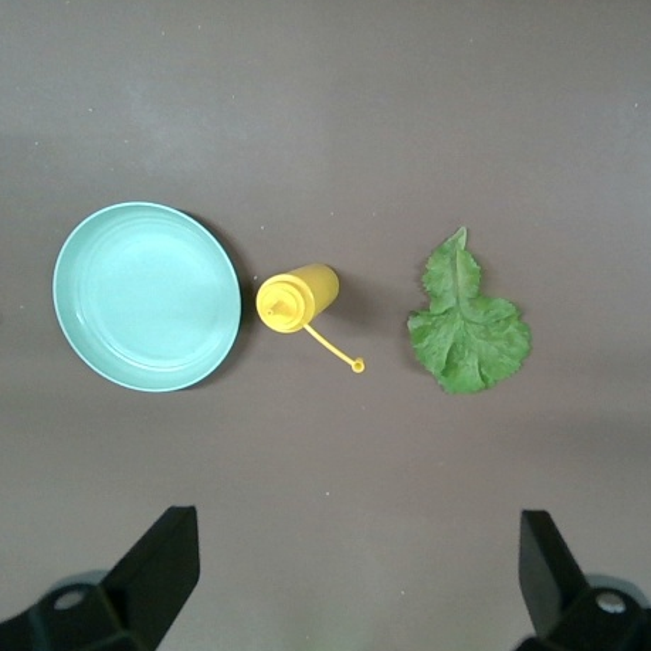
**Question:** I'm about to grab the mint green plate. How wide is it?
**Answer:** 19.7 cm

